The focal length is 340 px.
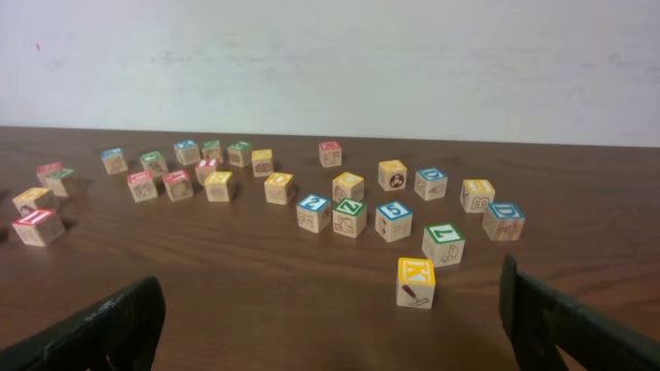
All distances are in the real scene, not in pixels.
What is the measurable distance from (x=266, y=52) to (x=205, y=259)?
0.381 m

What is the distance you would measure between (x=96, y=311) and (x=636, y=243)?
1.581ft

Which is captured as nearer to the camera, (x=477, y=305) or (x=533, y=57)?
(x=477, y=305)

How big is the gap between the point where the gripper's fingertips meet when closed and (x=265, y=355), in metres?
0.202

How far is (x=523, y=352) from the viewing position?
8.4cm

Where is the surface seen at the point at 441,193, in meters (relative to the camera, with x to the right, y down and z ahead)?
(0.152, 0.012, 0.441)

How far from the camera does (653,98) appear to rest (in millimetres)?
519

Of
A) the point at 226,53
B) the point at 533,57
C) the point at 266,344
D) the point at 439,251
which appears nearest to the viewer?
the point at 266,344

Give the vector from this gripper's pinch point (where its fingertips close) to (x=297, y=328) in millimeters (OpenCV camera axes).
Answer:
(-24, 88, 188)

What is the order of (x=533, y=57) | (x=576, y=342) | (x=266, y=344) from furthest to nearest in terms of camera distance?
(x=533, y=57) > (x=266, y=344) > (x=576, y=342)

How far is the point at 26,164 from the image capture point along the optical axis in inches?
22.80

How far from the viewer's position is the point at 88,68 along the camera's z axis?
65.2cm

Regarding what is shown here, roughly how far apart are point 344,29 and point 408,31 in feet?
0.333

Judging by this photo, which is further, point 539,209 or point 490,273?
point 539,209

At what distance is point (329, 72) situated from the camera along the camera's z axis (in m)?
0.579

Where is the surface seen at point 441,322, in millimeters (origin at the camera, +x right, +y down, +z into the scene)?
(98, 118, 283)

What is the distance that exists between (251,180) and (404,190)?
22.4cm

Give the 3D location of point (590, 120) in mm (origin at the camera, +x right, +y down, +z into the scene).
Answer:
(437, -106, 548)

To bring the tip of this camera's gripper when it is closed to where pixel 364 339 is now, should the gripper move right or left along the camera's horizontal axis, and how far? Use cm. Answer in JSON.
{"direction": "right", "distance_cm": 3.1}

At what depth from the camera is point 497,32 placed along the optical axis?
0.506 meters

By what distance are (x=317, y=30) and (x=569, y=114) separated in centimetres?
44.0

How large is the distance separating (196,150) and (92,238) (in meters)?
0.208

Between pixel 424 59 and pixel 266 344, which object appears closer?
pixel 266 344

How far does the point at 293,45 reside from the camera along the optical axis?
56.6 centimetres

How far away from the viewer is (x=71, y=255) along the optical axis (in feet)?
1.215

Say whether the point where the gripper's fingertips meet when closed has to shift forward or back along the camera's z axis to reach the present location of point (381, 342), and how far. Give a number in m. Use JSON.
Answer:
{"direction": "forward", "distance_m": 0.174}

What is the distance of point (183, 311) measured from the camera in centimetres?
30.1
